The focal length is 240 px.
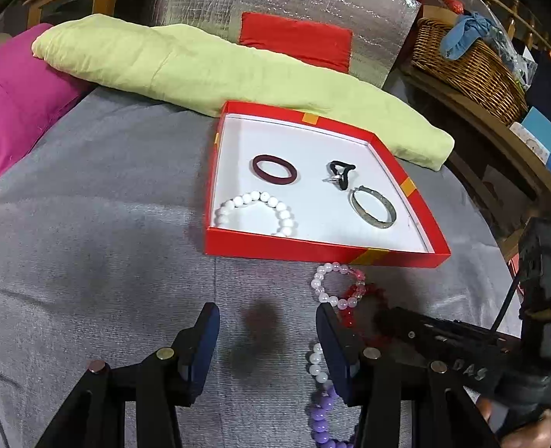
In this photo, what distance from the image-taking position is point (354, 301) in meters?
0.174

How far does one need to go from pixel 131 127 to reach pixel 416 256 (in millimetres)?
391

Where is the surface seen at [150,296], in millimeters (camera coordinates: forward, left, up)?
(142, 87, -49)

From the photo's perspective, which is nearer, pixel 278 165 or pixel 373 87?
pixel 278 165

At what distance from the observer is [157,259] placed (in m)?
0.162

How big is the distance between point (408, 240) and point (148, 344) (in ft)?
0.928

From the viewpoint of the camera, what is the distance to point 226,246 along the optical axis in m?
0.168

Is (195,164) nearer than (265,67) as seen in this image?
Yes

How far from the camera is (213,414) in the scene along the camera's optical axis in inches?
4.04

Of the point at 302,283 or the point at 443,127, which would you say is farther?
the point at 443,127

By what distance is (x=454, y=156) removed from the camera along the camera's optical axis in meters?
0.749

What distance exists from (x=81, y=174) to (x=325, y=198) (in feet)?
0.908

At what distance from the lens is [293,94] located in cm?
35.4

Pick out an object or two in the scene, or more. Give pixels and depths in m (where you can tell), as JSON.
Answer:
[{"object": "white-and-purple bead bracelet", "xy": [320, 400]}, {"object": "red box", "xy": [324, 251], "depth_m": 0.182}, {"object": "pink-and-clear bracelet", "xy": [337, 286]}]

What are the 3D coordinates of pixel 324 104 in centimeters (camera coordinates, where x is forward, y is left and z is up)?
(37.8, -8.9, 21.3)

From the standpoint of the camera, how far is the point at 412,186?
0.976 ft

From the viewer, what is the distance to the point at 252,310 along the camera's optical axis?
15.6cm

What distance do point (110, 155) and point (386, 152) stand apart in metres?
0.405
